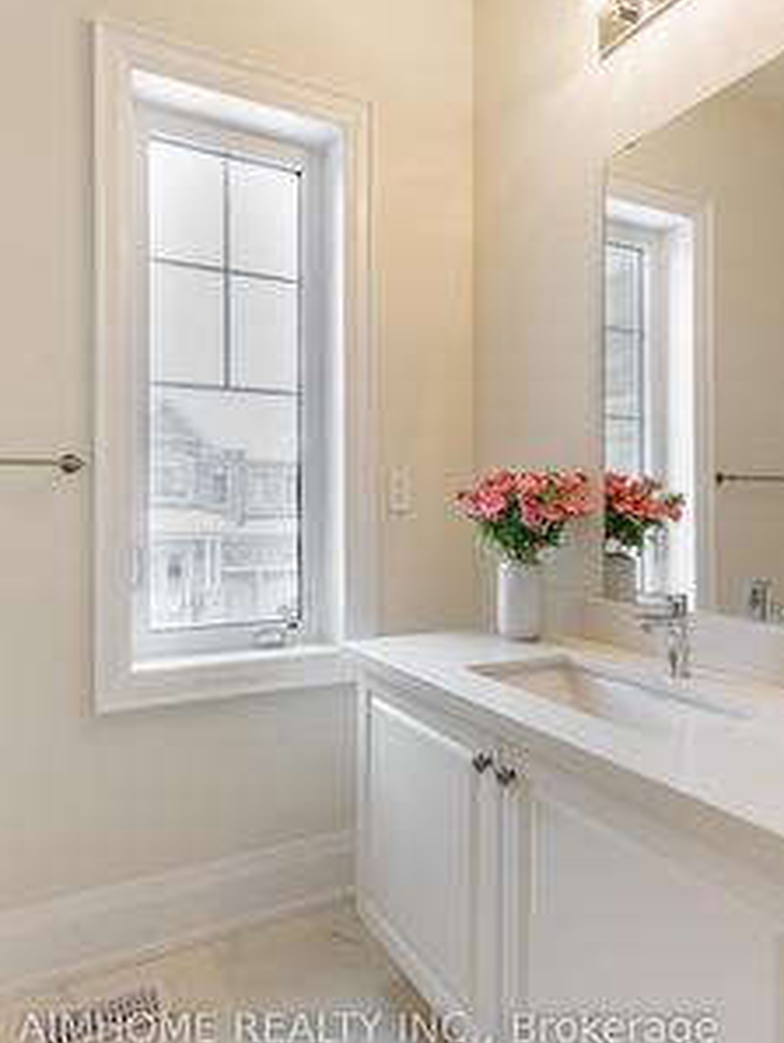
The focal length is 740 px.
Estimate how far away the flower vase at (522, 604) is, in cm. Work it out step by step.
Opposite edges: (519, 561), (519, 641)
Real size ≈ 19.5 cm
Size in pixels = 641 − 561 = 80 px
Distance from the camera = focal length × real size / size in pixels = 740 × 19.5 / 80 = 180.4 cm
